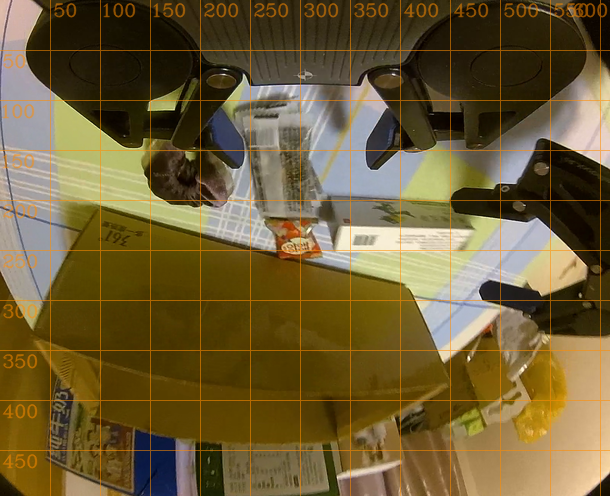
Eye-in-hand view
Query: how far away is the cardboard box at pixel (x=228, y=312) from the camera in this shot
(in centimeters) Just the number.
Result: 18.8
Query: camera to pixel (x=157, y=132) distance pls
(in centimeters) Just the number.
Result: 8.1
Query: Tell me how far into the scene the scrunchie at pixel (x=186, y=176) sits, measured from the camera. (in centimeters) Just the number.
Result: 17.3
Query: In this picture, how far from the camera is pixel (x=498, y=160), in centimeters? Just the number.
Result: 21.9
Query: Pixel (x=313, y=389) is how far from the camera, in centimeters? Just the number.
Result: 16.7
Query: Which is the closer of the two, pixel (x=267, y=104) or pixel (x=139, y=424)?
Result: pixel (x=267, y=104)
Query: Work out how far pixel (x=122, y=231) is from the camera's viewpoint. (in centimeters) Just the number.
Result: 19.3
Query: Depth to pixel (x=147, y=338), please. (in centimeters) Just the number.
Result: 14.3
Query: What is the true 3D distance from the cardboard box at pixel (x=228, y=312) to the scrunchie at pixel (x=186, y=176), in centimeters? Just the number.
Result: 9.6
